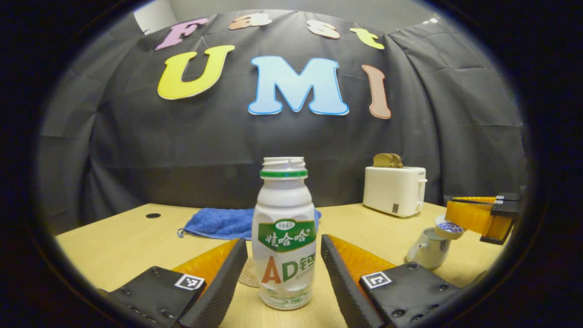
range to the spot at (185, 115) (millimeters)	520
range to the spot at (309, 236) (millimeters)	125
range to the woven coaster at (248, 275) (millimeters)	200
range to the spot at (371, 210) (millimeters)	533
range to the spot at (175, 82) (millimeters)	501
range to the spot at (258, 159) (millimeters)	566
